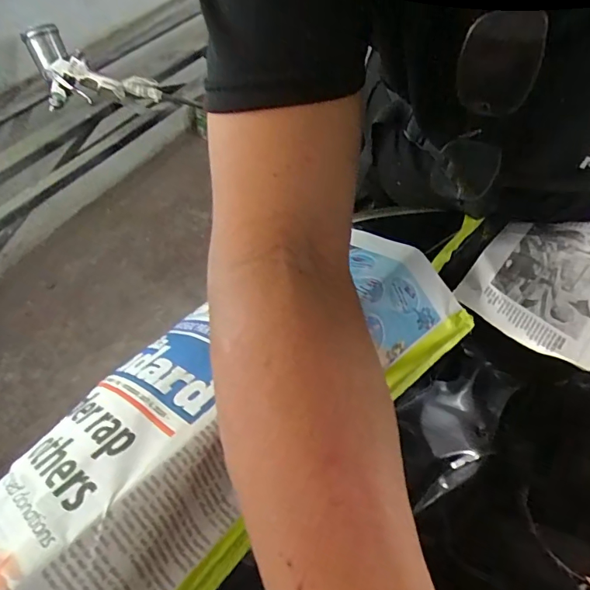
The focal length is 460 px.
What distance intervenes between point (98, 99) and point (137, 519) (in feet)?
3.066

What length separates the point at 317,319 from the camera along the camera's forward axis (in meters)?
0.201

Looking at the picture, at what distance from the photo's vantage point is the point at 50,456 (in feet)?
0.763

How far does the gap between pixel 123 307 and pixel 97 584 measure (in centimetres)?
112.2

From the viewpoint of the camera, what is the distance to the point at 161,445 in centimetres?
22.5

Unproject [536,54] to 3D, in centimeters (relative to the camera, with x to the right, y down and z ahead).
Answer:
(11.4, -11.3, 21.4)

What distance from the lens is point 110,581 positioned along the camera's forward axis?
19.2 cm

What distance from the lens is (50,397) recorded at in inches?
43.94

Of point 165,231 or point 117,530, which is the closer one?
point 117,530

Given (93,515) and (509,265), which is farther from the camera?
(509,265)

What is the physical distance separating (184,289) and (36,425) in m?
0.514

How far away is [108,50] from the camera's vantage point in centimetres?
100.8

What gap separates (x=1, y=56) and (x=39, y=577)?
3.283 feet

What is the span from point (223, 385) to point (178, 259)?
122.0 centimetres

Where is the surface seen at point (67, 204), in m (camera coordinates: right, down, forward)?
(-0.554, -0.221, 1.113)

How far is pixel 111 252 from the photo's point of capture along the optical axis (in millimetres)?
1272

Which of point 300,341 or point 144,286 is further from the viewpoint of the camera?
point 144,286

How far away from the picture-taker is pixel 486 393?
1.185 ft

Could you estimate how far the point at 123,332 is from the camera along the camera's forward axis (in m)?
1.225

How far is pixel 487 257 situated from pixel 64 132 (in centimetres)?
91.8

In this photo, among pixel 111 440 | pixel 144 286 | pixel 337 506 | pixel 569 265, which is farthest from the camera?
pixel 144 286

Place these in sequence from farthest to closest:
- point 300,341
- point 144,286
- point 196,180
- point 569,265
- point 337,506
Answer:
1. point 196,180
2. point 144,286
3. point 569,265
4. point 300,341
5. point 337,506

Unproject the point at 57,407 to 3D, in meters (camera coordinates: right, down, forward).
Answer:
(-0.592, 0.281, 1.135)
